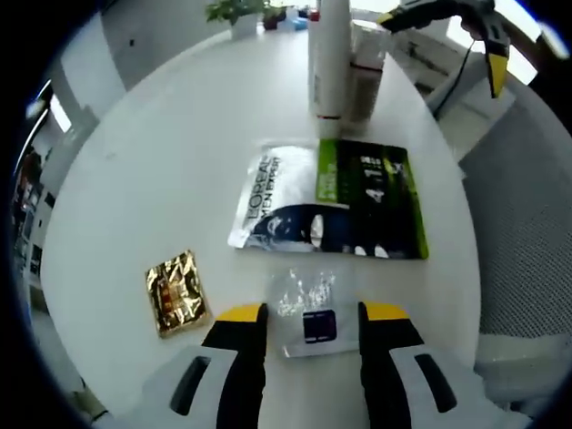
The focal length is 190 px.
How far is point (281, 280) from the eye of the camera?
0.130 m

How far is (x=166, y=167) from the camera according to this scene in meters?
0.202

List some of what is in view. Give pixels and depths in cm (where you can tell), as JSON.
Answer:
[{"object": "gold foil packet", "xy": [177, 291], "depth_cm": 13.3}, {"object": "small clear sachet", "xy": [307, 316]}]

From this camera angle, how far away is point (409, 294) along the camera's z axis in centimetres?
11.1

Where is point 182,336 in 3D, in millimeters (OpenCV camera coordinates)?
(-87, 96, 116)

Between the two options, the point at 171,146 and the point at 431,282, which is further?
the point at 171,146

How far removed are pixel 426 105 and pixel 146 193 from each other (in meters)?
0.423

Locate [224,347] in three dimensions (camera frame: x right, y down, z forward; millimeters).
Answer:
(-26, 53, 61)

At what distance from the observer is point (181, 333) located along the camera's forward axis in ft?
0.383

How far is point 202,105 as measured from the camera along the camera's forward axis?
0.262 m

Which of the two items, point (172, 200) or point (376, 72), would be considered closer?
point (376, 72)

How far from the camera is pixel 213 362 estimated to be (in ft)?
0.167

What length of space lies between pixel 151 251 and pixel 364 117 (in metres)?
0.245

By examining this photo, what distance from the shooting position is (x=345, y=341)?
0.105m

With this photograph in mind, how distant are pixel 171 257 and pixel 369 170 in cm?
19.5

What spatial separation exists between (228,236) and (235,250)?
14 millimetres

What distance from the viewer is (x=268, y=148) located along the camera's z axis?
0.188m

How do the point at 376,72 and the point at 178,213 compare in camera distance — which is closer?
the point at 376,72
